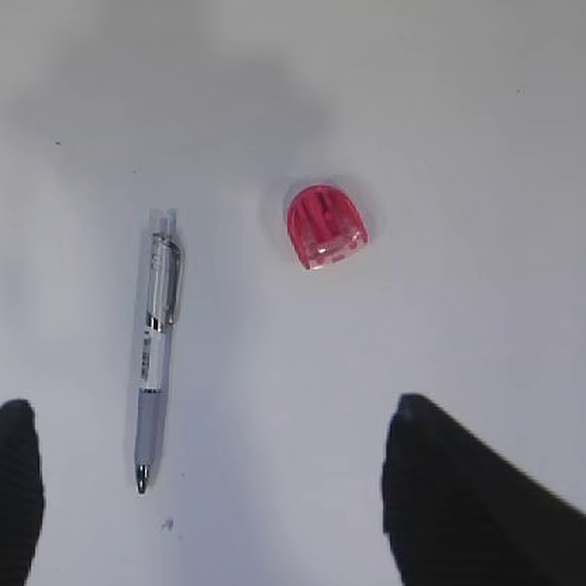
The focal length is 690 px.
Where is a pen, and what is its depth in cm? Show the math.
Pixel: (165, 252)
Opposite edges: (144, 492), (169, 211)
Size in the image = sqrt((169 - 144)^2 + (492 - 211)^2) = 282 px
True size: about 15.2 cm
Distance = focal length * true size / size in the image = 690 * 15.2 / 282 = 37.2 cm
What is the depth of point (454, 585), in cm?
9.2
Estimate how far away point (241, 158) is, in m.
0.374
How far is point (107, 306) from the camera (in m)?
0.382
